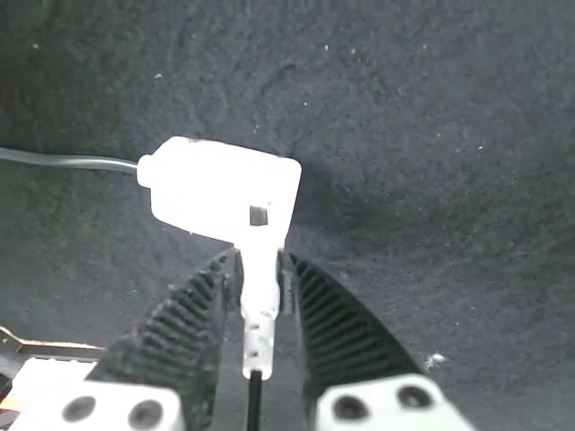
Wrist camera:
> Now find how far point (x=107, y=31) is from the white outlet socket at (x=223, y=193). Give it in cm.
6.2
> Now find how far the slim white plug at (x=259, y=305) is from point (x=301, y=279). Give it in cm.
1.8
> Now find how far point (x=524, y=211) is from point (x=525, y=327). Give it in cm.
6.3
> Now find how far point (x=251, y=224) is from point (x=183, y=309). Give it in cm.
4.3
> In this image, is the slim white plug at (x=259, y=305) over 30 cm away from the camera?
No
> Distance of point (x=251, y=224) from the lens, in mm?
138
